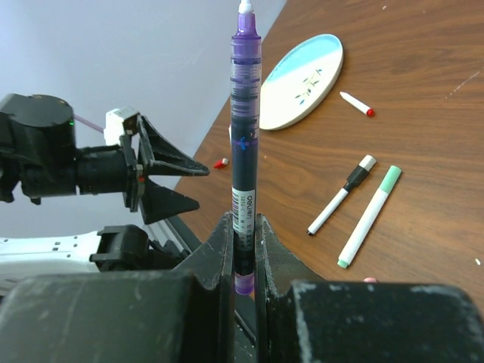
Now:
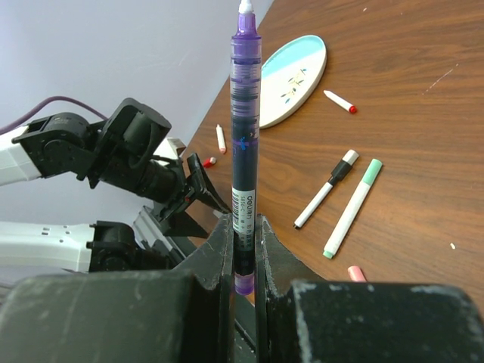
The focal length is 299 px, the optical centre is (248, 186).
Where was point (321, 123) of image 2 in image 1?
[337, 126]
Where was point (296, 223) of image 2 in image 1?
[310, 229]
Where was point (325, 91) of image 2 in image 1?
[341, 93]
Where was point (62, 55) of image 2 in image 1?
[77, 55]
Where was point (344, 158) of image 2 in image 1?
[361, 163]
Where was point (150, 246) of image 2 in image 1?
[162, 246]
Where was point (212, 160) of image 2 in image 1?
[224, 161]
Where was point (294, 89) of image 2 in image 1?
[309, 90]
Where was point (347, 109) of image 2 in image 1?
[364, 112]
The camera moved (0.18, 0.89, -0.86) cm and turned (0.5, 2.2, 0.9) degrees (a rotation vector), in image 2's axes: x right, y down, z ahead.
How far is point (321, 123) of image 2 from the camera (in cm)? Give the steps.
In image 1: (337, 126)
Lens distortion: small
Corrected for the turn = (337, 126) rotated by (-0.5, -2.2, -0.9) degrees = (324, 128)
Parallax in y = 128 - 123 = 5 px, too small to triangulate
Depth by eye ≈ 44.2 cm
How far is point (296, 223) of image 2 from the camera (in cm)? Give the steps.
In image 1: (310, 229)
Lens distortion: small
Corrected for the turn = (310, 229) rotated by (-0.5, -2.2, -0.9) degrees = (299, 230)
Parallax in y = 230 - 223 = 7 px, too small to triangulate
Depth by eye ≈ 37.8 cm
